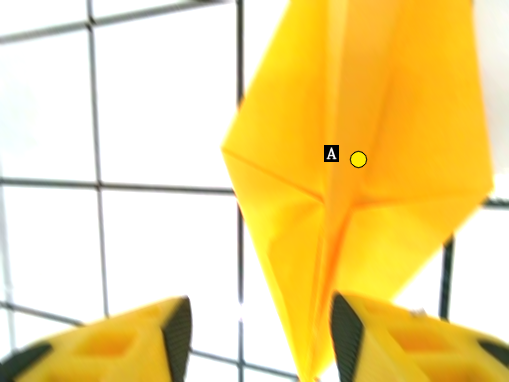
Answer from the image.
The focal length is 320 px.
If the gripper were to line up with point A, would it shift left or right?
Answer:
right
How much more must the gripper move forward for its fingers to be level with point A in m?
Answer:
0.053 meters
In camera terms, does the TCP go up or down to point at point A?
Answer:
up
